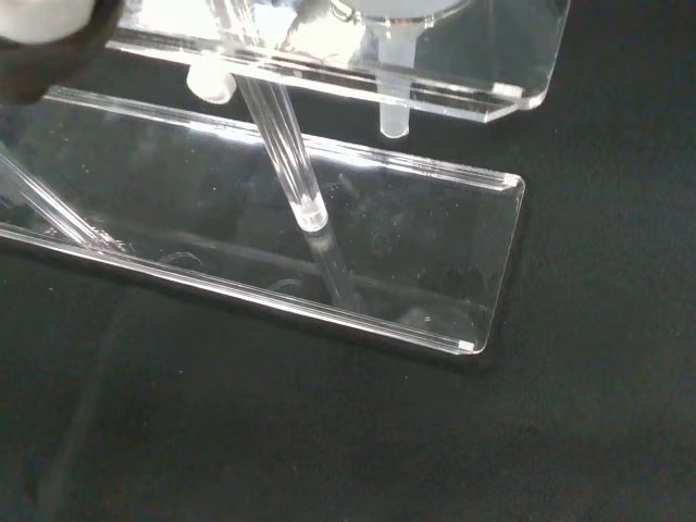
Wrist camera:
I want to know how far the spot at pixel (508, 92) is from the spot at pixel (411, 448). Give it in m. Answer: Roughly 0.187 m in a straight line.
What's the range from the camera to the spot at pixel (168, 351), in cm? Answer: 32.8 cm, roughly.
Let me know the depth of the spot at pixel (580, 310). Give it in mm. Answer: Maybe 310 mm.
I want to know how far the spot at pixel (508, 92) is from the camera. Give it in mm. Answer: I'd estimate 152 mm.
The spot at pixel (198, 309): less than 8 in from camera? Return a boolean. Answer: false
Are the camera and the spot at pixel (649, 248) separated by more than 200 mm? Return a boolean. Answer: true
